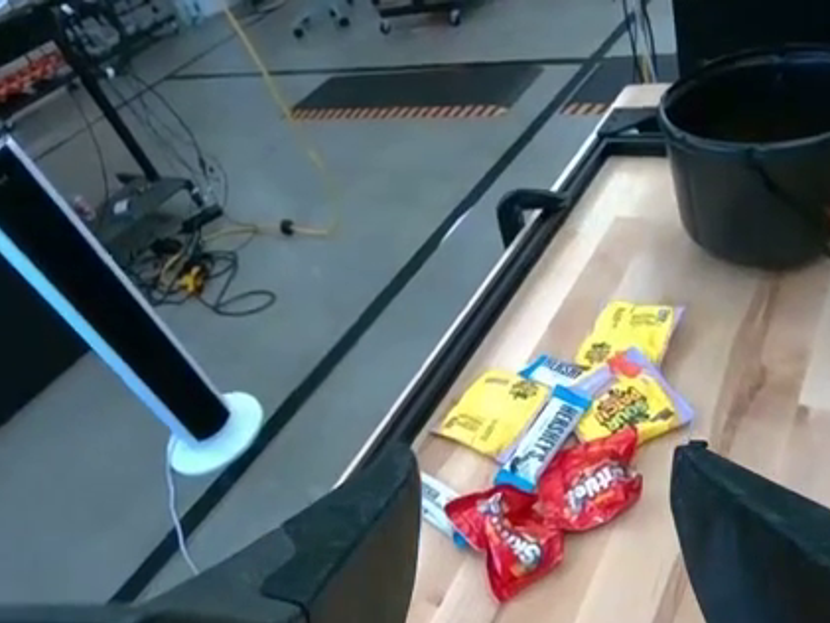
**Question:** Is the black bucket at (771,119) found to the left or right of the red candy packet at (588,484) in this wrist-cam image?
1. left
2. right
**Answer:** 2. right

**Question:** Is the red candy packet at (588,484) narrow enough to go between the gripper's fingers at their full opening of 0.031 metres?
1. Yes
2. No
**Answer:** 2. No

